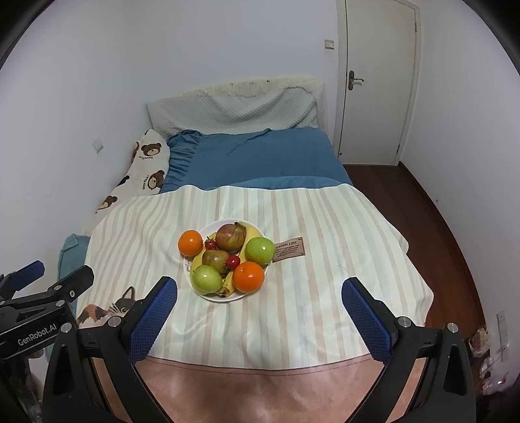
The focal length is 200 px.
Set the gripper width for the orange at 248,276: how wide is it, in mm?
Around 62 millimetres across.
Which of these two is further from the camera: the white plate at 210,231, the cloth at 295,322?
The white plate is deeper.
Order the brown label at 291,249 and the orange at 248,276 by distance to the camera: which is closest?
That would be the orange.
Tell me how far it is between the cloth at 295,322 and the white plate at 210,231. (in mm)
It comes to 305 millimetres.
